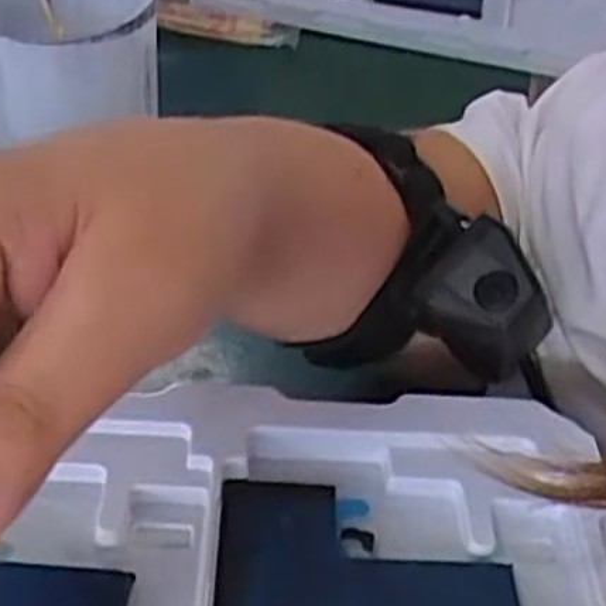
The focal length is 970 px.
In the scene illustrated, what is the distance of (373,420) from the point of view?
0.936 ft

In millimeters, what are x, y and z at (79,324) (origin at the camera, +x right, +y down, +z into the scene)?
(-41, 4, 176)

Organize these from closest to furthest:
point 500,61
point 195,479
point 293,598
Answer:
point 293,598
point 195,479
point 500,61

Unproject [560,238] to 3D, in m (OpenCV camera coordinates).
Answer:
(0.081, -0.021, 0.304)

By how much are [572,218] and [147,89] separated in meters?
0.237

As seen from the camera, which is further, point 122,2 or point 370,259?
point 122,2

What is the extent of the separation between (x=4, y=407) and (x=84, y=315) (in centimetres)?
2.1

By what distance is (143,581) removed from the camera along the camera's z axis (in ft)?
0.833

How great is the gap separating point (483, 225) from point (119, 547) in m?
0.132

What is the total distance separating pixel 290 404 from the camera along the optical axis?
0.286 metres

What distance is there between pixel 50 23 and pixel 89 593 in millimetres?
333

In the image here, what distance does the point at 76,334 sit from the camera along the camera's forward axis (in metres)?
0.175

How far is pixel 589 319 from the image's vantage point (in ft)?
0.984

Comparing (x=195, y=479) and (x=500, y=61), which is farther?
(x=500, y=61)

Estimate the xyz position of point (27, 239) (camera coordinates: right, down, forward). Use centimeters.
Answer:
(-5.1, -1.2, 18.0)

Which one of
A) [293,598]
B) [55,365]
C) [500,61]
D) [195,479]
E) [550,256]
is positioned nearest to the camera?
[55,365]

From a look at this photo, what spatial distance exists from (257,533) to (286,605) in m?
0.023

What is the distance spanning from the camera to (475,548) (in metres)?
0.258

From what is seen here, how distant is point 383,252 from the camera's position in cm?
28.3

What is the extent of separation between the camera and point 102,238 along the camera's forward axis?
7.27 inches

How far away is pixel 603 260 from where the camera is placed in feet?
0.954

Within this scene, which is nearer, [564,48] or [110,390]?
[110,390]
